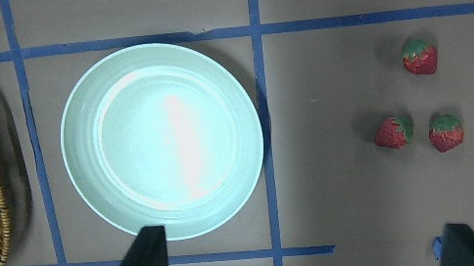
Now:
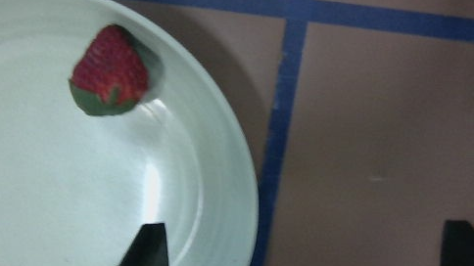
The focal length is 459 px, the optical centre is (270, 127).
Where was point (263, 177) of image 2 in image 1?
[258, 112]
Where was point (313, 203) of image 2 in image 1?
[285, 119]
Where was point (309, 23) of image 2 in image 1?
[262, 35]
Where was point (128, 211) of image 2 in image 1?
[198, 143]
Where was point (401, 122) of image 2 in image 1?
[315, 71]
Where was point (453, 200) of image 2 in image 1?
[350, 102]
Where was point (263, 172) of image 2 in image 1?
[258, 109]
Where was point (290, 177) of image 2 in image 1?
[271, 109]
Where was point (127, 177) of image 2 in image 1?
[194, 126]
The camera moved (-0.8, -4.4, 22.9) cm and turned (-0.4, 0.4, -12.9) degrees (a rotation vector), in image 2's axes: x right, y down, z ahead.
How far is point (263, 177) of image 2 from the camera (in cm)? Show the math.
Match in image 1: (258, 112)
Lens distortion: small
Without the rotation = (258, 112) rotated by (0.4, -0.4, 12.9) degrees = (259, 106)
Shift in y = 106 - 177 = -71 px
Pixels from centre = 106 - 127 = -21 px
Depth = (focal length · move down - pixels from centre · move ahead) / shift = (459 · (-4.4) - (-21) · 22.9) / (-71) = (-2019.6 - (-480.9)) / (-71) = -1538.7 / (-71) = 21.7 cm
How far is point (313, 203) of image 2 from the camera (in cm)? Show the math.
Match in image 1: (285, 119)
Lens distortion: small
Without the rotation = (285, 119) rotated by (0.4, -0.4, 12.9) degrees = (284, 119)
Shift in y = 119 - 203 = -84 px
Pixels from centre = 119 - 127 = -8 px
Depth = (focal length · move down - pixels from centre · move ahead) / shift = (459 · (-4.4) - (-8) · 22.9) / (-84) = (-2019.6 - (-183.2)) / (-84) = -1836.4 / (-84) = 21.9 cm
